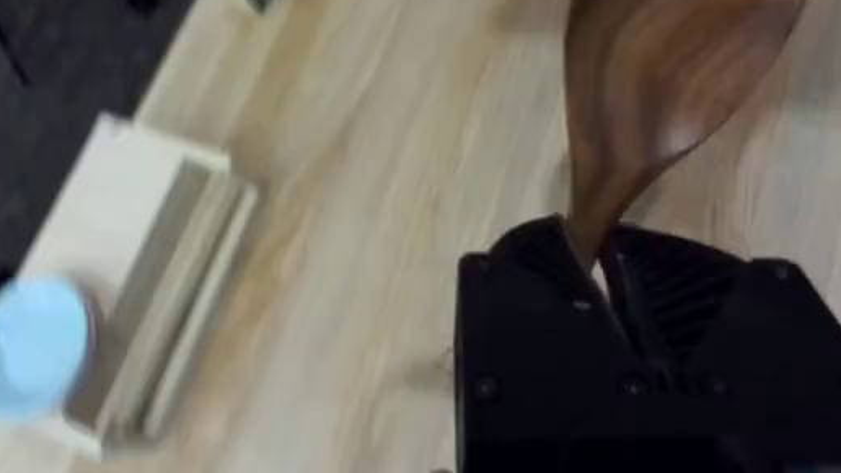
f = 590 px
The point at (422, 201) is 0 centimeters above the tabletop.
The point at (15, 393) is 7 centimeters above the tabletop.
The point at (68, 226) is 5 centimeters above the tabletop.
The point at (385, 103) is 0 centimeters above the tabletop.
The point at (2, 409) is 7 centimeters above the tabletop.
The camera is 38 centimeters above the tabletop.
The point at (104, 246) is 5 centimeters above the tabletop.
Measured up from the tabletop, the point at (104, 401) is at 5 centimeters.
